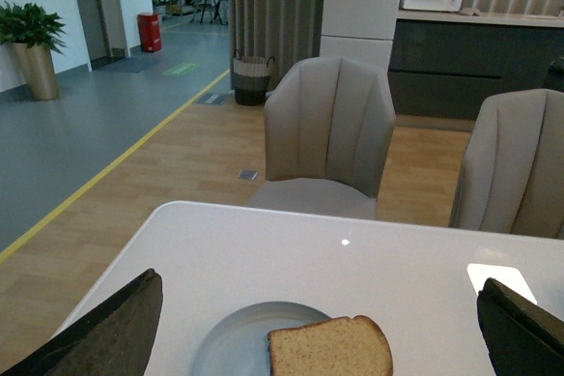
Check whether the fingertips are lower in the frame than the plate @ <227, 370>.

no

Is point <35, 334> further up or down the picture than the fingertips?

down

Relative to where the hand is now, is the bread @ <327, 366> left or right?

right

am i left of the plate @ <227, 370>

no

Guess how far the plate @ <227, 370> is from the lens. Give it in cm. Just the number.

47.2

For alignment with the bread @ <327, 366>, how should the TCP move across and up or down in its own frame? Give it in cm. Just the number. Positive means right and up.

4.3, -31.5

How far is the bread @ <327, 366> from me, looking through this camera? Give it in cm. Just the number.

44.5

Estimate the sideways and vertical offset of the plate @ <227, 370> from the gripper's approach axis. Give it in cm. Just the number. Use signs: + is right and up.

-7.7, -34.2

